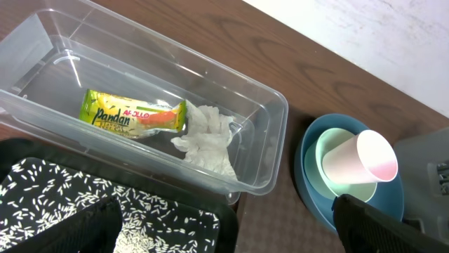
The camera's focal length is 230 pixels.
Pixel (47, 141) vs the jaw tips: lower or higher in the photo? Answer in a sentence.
Pixel (47, 141) is higher in the photo.
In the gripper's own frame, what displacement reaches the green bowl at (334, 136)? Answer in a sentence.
Measured from the fingertips in the gripper's own frame, the green bowl at (334, 136) lies 176 millimeters right, 105 millimeters down and 255 millimeters forward.
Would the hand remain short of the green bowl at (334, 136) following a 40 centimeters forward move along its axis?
no
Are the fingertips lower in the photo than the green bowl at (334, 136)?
Yes.
